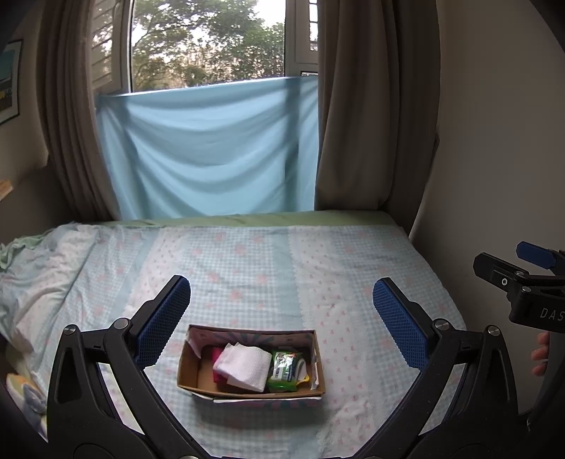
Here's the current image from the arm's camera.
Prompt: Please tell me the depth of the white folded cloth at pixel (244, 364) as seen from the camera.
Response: Close to 39.5 cm.

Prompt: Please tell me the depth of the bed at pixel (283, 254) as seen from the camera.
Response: Close to 82.0 cm.

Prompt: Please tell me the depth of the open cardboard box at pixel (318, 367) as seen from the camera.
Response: Close to 39.4 cm.

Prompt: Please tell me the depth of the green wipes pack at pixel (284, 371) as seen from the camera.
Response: Close to 41.3 cm.

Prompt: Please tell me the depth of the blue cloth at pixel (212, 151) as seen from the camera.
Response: Close to 106.9 cm.

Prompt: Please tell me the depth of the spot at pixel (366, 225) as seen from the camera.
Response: Close to 95.1 cm.

